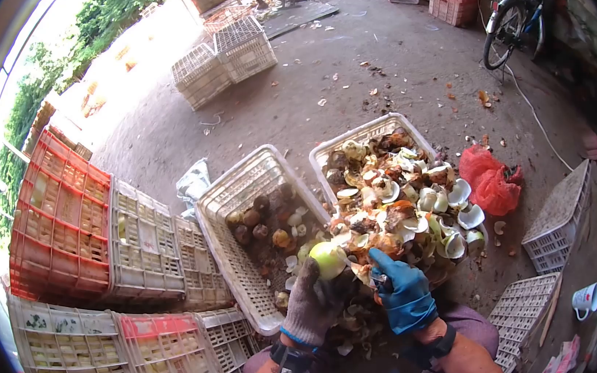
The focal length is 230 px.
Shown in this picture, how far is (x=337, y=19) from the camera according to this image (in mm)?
1640

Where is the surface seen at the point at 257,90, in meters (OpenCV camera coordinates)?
(-0.263, -0.609, 1.314)

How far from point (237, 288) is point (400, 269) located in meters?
0.471

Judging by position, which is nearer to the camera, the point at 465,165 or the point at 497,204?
the point at 497,204

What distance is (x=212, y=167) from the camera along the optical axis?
3.702 ft

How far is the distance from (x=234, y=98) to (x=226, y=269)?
3.631 feet

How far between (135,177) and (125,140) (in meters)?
0.697

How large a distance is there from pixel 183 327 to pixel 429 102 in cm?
144.4

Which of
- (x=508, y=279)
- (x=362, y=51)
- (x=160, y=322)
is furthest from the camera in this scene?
(x=362, y=51)

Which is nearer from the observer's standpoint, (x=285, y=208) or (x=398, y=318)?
(x=398, y=318)

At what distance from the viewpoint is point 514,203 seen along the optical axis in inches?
23.75

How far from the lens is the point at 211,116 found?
4.337 ft

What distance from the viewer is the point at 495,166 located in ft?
2.395

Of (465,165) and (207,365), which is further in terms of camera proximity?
(465,165)

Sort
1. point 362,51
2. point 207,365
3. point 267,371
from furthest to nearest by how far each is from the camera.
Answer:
point 362,51
point 207,365
point 267,371

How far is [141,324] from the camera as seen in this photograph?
1.178ft

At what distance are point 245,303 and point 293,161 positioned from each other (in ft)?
2.134

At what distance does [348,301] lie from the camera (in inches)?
26.61

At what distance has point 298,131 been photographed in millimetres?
1095

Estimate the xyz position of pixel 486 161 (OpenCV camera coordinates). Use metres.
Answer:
(0.841, -0.128, 0.745)

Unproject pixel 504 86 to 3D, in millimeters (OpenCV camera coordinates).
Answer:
(1422, -745, 946)

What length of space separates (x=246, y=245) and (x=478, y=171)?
104.3 cm

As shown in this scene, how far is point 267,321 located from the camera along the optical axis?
1.885 ft
